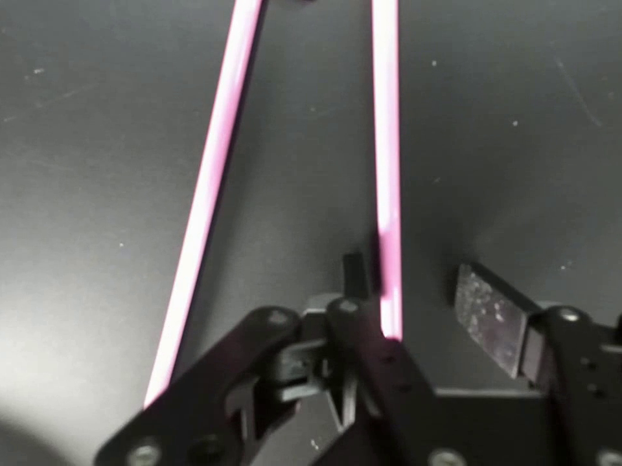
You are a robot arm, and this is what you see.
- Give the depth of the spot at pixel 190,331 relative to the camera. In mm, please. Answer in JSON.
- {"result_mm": 186}
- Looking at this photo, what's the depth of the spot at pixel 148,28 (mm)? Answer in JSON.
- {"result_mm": 152}
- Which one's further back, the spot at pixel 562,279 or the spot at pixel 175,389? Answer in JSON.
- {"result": "spot at pixel 562,279"}
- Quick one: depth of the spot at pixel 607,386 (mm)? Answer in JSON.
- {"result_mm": 88}
